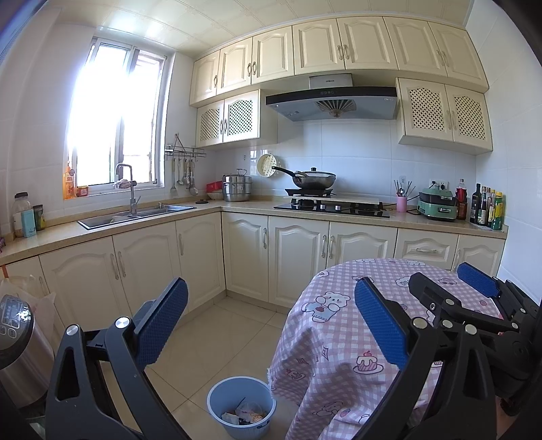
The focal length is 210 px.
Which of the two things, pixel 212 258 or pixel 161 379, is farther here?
pixel 212 258

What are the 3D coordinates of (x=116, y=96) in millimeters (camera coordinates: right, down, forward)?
(-1309, -1043, 1164)

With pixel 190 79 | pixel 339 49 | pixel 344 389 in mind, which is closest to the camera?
pixel 344 389

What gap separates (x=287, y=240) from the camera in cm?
134.8

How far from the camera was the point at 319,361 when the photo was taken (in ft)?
1.093

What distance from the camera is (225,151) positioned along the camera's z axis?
215.6 cm

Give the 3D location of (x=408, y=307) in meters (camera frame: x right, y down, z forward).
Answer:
(0.329, 0.208, 0.390)

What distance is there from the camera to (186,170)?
1.880 metres

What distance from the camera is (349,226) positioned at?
114.1 cm

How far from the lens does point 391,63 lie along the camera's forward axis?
0.913m

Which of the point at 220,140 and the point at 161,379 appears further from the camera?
the point at 220,140

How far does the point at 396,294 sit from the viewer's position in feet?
1.497

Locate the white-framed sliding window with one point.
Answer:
(115, 135)

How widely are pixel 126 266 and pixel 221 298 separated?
933mm

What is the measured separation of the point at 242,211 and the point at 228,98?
110.0 cm

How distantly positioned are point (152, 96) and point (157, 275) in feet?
5.452

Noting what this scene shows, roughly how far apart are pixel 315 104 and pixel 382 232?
977 mm

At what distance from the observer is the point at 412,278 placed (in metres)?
0.135
